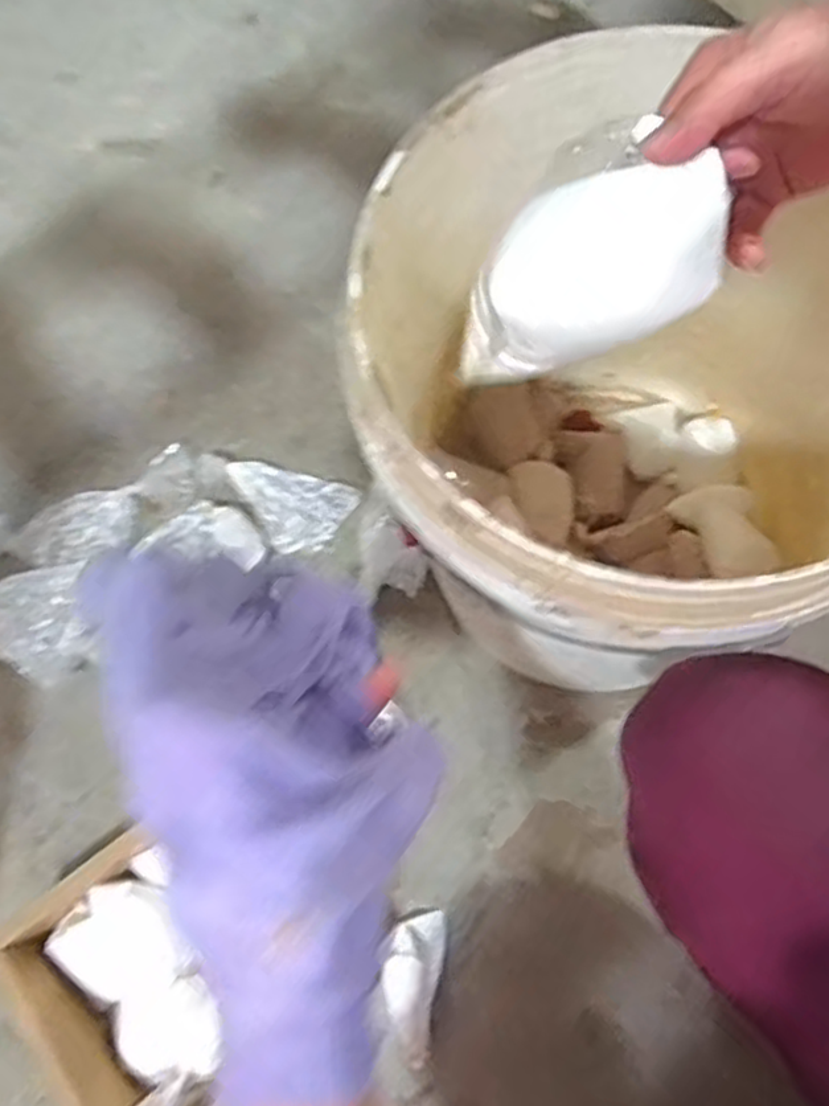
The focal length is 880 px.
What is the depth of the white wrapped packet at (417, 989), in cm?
62.1
